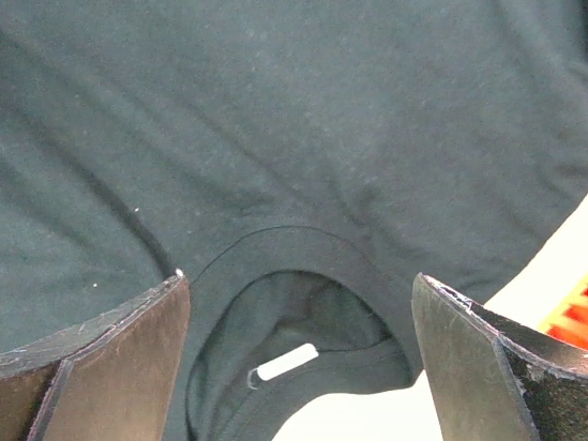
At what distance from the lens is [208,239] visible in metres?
0.217

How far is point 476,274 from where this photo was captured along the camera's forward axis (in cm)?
22.5

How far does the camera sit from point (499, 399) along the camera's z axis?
8.0 centimetres

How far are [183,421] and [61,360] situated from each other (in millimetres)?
157

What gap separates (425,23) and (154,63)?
5.56 inches

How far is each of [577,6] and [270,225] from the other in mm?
201

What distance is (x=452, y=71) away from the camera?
22.2cm

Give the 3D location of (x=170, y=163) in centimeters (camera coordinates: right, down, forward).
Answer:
(-6.3, -2.9, 21.8)

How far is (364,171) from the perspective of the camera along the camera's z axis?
0.729ft

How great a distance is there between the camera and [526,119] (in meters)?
0.224

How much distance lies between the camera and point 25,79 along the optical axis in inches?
8.21

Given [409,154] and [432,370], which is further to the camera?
[409,154]

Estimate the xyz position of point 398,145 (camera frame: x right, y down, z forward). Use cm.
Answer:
(5.5, -4.0, 22.2)

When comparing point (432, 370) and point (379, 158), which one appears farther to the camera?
point (379, 158)

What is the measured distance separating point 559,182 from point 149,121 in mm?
218

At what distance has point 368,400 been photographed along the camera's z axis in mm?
227

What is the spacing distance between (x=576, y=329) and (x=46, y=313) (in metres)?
0.254

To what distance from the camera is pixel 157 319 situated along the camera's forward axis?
0.115 meters

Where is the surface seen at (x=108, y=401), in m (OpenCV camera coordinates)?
(-0.038, 0.038, 0.086)

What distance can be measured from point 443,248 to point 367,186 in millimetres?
53

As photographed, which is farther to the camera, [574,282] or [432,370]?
[574,282]
